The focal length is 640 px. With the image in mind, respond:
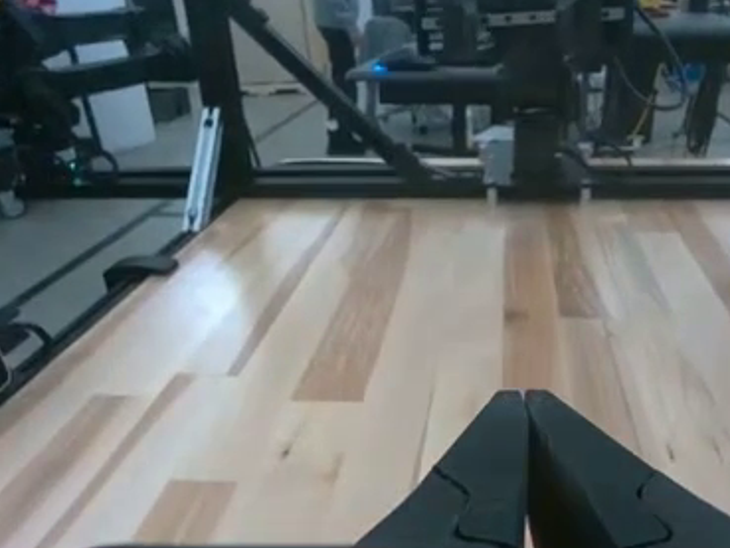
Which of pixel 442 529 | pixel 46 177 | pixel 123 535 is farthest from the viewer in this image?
pixel 46 177

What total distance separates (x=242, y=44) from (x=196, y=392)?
0.486 meters

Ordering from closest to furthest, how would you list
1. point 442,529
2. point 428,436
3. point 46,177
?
point 442,529 < point 428,436 < point 46,177

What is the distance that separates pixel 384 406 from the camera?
39.8 cm

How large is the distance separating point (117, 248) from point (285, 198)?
19.2 centimetres

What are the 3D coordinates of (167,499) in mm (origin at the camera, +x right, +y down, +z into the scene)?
(-100, 117, 343)

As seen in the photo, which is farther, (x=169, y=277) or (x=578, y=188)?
(x=578, y=188)

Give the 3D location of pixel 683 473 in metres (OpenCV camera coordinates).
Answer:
(0.168, 0.106, 0.314)

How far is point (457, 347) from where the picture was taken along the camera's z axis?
1.487 feet

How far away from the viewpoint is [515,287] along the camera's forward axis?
0.527 m

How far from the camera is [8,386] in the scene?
44.9 cm

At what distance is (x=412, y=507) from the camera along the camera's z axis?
6.5cm

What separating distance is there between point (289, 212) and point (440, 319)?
307 millimetres

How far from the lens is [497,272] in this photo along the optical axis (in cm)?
55.9

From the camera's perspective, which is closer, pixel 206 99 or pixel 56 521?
pixel 56 521

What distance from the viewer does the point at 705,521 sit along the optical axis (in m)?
0.058

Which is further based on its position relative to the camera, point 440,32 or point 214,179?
point 214,179

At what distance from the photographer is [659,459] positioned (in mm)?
325

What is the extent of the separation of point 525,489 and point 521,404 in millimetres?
28

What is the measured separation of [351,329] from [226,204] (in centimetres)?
35.8

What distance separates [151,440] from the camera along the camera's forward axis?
1.281 ft

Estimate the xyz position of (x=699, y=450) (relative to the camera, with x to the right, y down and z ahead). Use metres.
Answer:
(0.185, 0.097, 0.328)

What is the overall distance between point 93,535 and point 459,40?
1.506 feet
